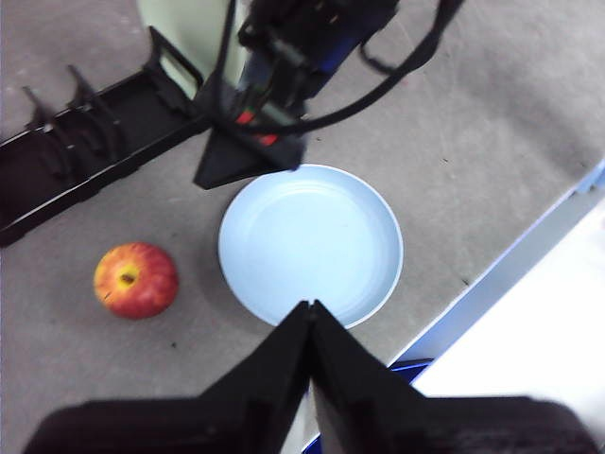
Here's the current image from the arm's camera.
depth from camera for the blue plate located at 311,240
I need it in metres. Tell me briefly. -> Around 0.485 m.
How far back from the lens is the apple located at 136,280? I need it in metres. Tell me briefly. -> Depth: 0.397 m.
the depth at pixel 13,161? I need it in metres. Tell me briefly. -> 0.504 m.
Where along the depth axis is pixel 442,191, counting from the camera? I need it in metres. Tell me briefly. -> It's about 0.529 m away.
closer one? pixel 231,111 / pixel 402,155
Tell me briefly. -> Pixel 231,111 is in front.
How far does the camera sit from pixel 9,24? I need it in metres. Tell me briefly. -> 0.608 m from the camera.
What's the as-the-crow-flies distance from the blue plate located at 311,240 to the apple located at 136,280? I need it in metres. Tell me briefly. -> It comes to 0.187 m.
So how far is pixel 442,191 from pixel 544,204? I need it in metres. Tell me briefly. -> About 0.125 m, straight-line.
